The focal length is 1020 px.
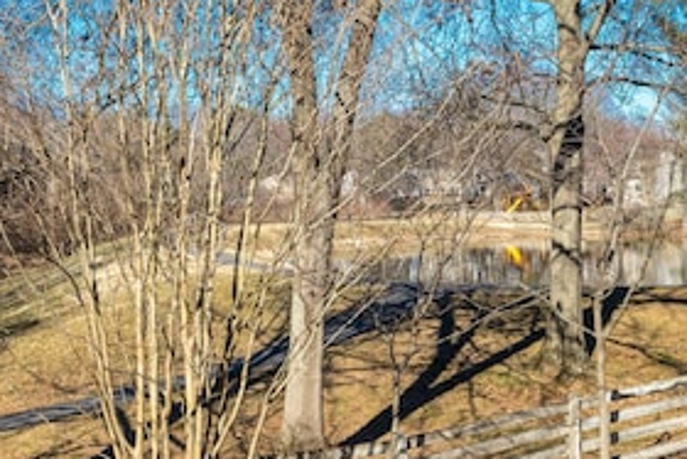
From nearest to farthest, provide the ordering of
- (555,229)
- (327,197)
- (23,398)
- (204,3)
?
1. (204,3)
2. (327,197)
3. (555,229)
4. (23,398)

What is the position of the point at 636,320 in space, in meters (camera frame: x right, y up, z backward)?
(5.68, -1.77, -19.32)

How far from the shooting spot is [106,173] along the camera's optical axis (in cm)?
711

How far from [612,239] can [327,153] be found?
3285mm

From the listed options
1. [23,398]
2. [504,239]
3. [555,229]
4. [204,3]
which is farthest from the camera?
[504,239]

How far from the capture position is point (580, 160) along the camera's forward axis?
14.7 meters

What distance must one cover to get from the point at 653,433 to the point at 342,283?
15.7 ft

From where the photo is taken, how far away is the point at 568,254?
1534cm

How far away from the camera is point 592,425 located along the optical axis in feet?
34.0

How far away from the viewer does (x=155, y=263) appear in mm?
6837

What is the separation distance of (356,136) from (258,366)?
929 centimetres

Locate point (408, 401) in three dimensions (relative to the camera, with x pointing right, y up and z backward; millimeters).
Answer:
(1025, -2641, -15839)

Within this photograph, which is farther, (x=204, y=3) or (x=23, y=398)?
(x=23, y=398)

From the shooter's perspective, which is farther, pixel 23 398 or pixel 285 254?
pixel 23 398

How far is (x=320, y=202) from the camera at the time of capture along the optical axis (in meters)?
7.61

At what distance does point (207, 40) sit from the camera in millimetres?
6704

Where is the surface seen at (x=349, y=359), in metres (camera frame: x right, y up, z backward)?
(0.14, -2.24, -17.91)

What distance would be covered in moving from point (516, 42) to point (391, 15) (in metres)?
6.04

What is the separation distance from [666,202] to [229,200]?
4426 mm

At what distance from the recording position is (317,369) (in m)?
11.0

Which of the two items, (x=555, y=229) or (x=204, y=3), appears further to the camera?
(x=555, y=229)

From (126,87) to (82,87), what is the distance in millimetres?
320

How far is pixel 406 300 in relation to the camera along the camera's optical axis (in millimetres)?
21913
